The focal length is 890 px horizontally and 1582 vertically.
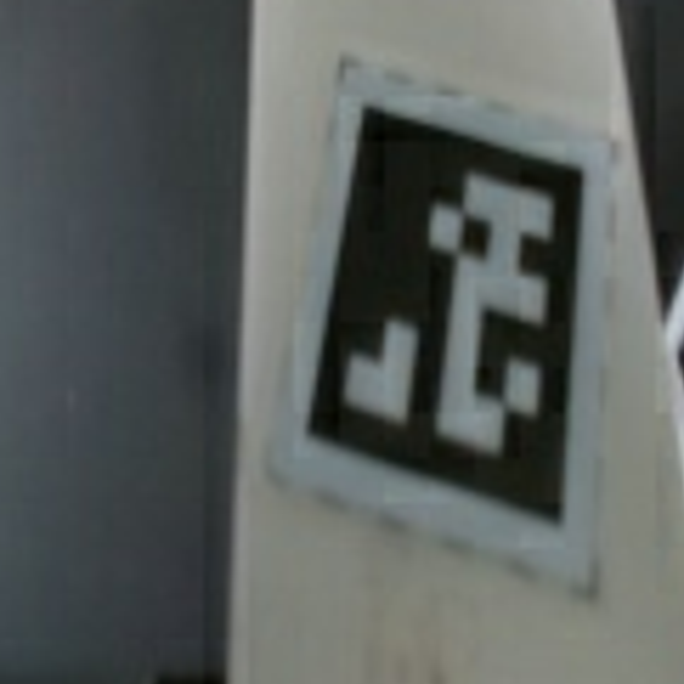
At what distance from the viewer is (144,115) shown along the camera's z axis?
0.17 m

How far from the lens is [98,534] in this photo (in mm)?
193

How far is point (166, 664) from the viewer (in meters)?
0.20

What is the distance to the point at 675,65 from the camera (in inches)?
6.26

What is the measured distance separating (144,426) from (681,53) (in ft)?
0.37

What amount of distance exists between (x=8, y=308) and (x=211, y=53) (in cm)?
5.1

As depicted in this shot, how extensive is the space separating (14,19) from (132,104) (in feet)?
0.07

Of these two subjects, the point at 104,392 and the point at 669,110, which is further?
the point at 104,392

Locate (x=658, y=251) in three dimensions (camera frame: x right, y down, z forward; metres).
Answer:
(0.061, -0.010, 0.170)

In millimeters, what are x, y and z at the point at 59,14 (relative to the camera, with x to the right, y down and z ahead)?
(-50, -33, 161)

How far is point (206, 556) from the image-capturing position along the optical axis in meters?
0.19

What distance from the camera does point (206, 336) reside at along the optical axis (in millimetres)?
179

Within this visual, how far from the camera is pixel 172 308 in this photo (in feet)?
0.58

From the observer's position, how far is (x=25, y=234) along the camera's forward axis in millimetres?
174

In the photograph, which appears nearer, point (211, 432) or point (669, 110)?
point (669, 110)

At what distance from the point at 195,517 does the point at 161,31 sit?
0.06m

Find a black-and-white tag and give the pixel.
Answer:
[460,296]
